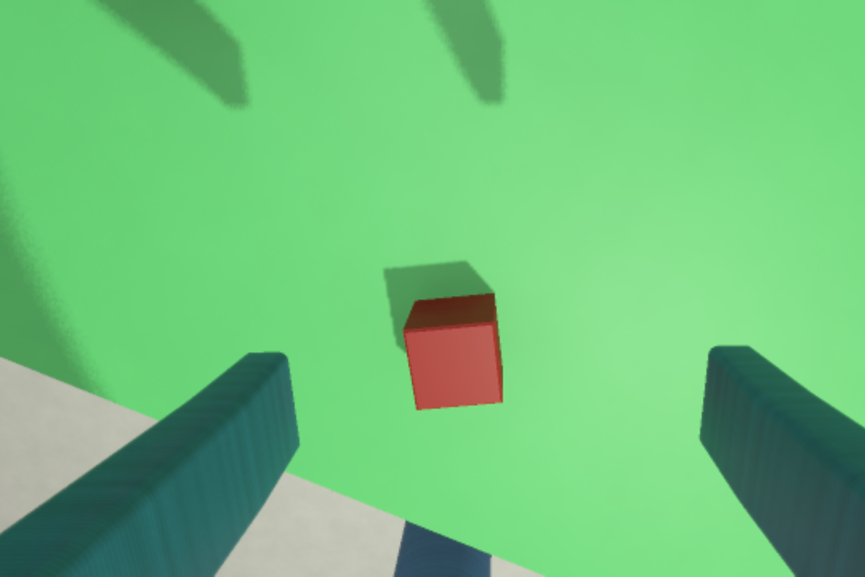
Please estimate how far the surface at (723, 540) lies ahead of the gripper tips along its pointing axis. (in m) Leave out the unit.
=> 0.146
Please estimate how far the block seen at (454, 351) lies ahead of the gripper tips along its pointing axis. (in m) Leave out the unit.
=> 0.106
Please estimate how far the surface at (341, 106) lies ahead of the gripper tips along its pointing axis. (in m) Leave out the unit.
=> 0.142
